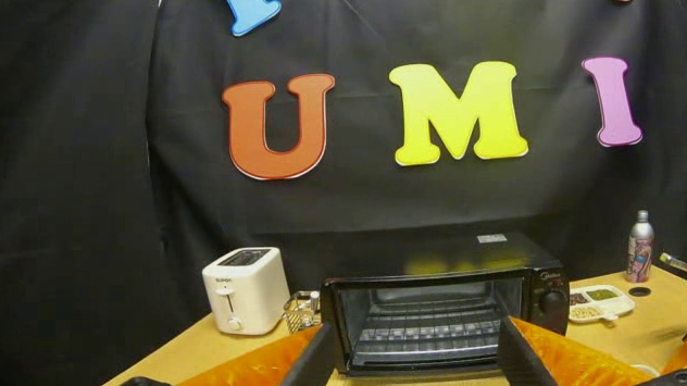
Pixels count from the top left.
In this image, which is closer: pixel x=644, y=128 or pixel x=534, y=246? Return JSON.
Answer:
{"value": "pixel x=534, y=246"}
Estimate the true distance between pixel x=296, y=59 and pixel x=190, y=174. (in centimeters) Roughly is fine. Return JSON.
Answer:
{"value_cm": 44}
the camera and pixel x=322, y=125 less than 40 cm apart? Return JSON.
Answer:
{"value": false}
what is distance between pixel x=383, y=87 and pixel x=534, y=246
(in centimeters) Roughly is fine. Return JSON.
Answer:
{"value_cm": 56}
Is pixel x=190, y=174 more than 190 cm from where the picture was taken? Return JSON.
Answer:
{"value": false}
